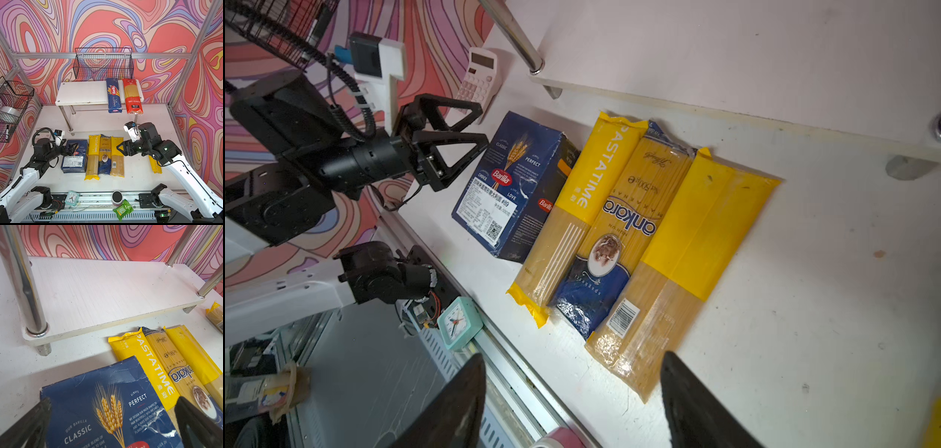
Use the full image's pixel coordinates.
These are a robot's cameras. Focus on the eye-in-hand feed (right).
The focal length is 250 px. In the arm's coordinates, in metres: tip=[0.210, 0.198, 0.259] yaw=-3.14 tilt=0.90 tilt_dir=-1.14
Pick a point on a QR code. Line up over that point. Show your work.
QR code: at (494, 230)
Going straight down, the gripper lands at: (655, 329)
Offset right in the picture ≈ -0.206 m
Offset up in the picture ≈ 0.125 m
Picture right, in the arm's axes = (cos(yaw), sin(yaw)) = (cos(-3.14), sin(-3.14)) = (-1.000, -0.002)
Picture up, in the arm's axes = (-sin(yaw), cos(yaw)) = (0.002, -1.000)
Move = offset right × picture right + offset up × picture up = -0.206 × (-1.000, -0.002) + 0.125 × (0.002, -1.000) = (0.206, -0.125) m
Target = tip + move = (0.210, 0.198) + (0.206, -0.125) = (0.416, 0.073) m
Length of the move = √(0.206² + (-0.125)²) = 0.241 m
Lined up before the move (within 0.02 m)? 0.241 ≥ 0.02, so no
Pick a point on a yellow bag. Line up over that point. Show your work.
Yellow bag: at (596, 182)
Going straight down, the gripper lands at: (655, 329)
Offset right in the picture ≈ -0.059 m
Offset up in the picture ≈ 0.181 m
Picture right, in the arm's axes = (cos(yaw), sin(yaw)) = (cos(-3.14), sin(-3.14)) = (-1.000, -0.002)
Picture up, in the arm's axes = (-sin(yaw), cos(yaw)) = (0.002, -1.000)
Move = offset right × picture right + offset up × picture up = -0.059 × (-1.000, -0.002) + 0.181 × (0.002, -1.000) = (0.059, -0.181) m
Target = tip + move = (0.210, 0.198) + (0.059, -0.181) = (0.269, 0.017) m
Length of the move = √(0.059² + (-0.181)²) = 0.190 m
Lined up before the move (within 0.02 m)? 0.190 ≥ 0.02, so no
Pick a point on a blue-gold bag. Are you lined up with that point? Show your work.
Blue-gold bag: at (627, 216)
Going straight down, the gripper lands at: (655, 329)
Offset right in the picture ≈ -0.021 m
Offset up in the picture ≈ 0.129 m
Picture right, in the arm's axes = (cos(yaw), sin(yaw)) = (cos(-3.14), sin(-3.14)) = (-1.000, -0.002)
Picture up, in the arm's axes = (-sin(yaw), cos(yaw)) = (0.002, -1.000)
Move = offset right × picture right + offset up × picture up = -0.021 × (-1.000, -0.002) + 0.129 × (0.002, -1.000) = (0.021, -0.129) m
Target = tip + move = (0.210, 0.198) + (0.021, -0.129) = (0.231, 0.069) m
Length of the move = √(0.021² + (-0.129)²) = 0.131 m
Lined up (within 0.02 m)? 0.131 ≥ 0.02, so no
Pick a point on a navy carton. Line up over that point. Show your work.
Navy carton: at (508, 171)
Going straight down, the gripper lands at: (655, 329)
Offset right in the picture ≈ -0.190 m
Offset up in the picture ≈ 0.212 m
Picture right, in the arm's axes = (cos(yaw), sin(yaw)) = (cos(-3.14), sin(-3.14)) = (-1.000, -0.002)
Picture up, in the arm's axes = (-sin(yaw), cos(yaw)) = (0.002, -1.000)
Move = offset right × picture right + offset up × picture up = -0.190 × (-1.000, -0.002) + 0.212 × (0.002, -1.000) = (0.190, -0.212) m
Target = tip + move = (0.210, 0.198) + (0.190, -0.212) = (0.400, -0.014) m
Length of the move = √(0.190² + (-0.212)²) = 0.285 m
Lined up before the move (within 0.02 m)? 0.285 ≥ 0.02, so no
